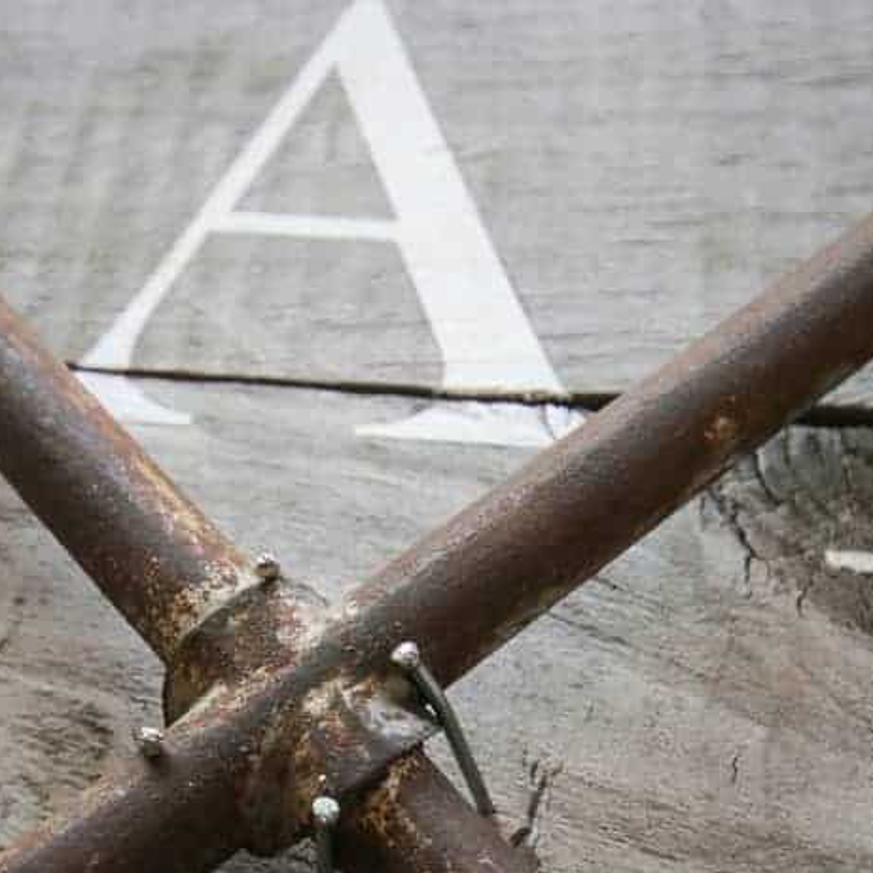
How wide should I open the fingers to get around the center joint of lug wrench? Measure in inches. 1.1 inches.
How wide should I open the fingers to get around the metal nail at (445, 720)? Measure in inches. 0.1 inches.
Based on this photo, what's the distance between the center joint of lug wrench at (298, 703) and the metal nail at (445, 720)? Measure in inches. 0.9 inches.
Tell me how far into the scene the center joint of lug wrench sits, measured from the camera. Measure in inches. 13.1 inches.
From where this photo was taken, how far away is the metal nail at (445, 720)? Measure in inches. 13.4 inches.
